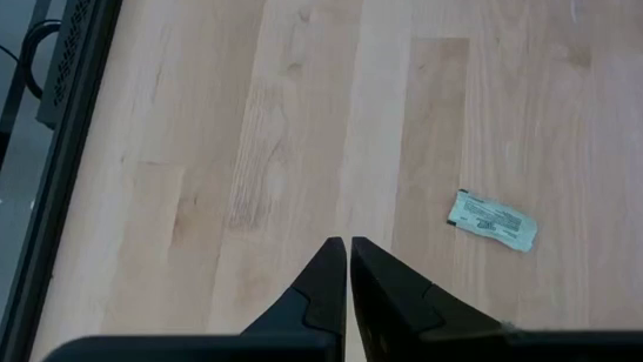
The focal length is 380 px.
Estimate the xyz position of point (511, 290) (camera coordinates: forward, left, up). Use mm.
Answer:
(280, -138, -80)

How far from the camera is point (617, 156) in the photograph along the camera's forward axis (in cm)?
28.9

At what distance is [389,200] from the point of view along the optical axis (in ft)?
1.007

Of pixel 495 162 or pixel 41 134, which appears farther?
pixel 41 134

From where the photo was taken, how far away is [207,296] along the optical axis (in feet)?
1.023

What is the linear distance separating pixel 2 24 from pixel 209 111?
1879 millimetres

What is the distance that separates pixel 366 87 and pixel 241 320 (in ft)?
0.723

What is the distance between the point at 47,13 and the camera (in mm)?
1559

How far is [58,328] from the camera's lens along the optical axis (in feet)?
1.065

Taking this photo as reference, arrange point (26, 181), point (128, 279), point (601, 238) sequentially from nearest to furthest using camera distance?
point (601, 238), point (128, 279), point (26, 181)

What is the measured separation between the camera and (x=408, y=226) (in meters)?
0.301

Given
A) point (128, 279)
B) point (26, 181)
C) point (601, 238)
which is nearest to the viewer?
point (601, 238)

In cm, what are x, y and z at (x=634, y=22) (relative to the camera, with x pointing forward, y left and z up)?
(30.9, -24.8, 12.6)

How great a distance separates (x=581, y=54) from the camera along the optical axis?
0.310 meters

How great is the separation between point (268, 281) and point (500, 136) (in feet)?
0.715

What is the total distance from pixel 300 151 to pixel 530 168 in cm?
18.2

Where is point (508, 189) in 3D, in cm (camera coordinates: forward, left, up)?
(29.5, -14.3, -0.7)

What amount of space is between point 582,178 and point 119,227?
1.260 ft

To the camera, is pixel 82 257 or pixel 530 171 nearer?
pixel 530 171

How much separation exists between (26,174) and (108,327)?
4.823 ft

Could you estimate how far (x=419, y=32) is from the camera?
1.098ft

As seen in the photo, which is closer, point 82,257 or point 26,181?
point 82,257

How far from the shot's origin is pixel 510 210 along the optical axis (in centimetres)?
28.9
